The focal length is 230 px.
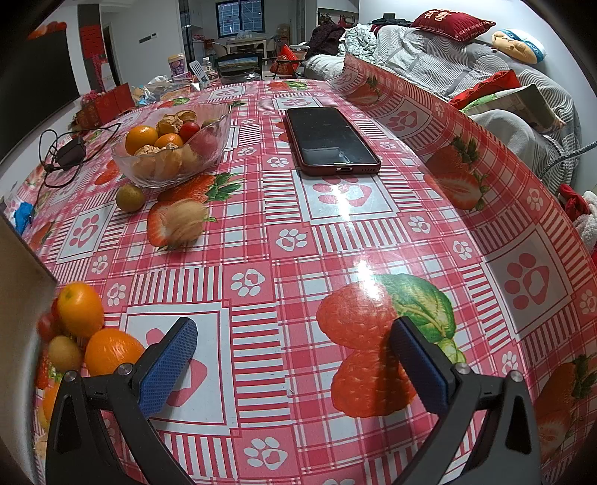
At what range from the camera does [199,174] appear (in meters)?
0.194

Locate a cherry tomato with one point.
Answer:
(47, 326)

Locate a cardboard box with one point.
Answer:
(23, 268)

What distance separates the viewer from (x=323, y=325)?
11.4 centimetres

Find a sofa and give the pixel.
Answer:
(465, 55)

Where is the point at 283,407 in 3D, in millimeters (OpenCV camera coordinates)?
(-4, 71, 90)

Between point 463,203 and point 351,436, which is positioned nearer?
point 351,436

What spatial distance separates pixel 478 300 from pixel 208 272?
0.179m

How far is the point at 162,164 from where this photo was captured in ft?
0.512

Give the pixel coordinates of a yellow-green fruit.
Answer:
[65,351]

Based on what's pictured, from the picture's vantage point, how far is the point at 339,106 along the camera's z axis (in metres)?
0.303

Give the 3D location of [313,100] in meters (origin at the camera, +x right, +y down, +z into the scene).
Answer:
(0.036, -0.262, 0.324)

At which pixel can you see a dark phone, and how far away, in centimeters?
[330,139], 21.0 centimeters

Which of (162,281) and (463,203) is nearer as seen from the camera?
(162,281)

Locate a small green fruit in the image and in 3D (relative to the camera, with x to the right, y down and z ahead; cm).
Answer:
[129,199], at (-14.1, -4.8, 15.7)

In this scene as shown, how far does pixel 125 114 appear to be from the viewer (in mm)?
383

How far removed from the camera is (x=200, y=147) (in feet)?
0.536

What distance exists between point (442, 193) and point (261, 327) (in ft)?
0.632

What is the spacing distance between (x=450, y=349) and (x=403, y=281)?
5.2cm

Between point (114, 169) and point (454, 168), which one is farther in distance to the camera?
point (114, 169)

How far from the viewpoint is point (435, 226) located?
0.504 feet

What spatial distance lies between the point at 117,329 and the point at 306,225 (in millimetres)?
138

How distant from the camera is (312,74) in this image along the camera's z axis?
66.27 inches
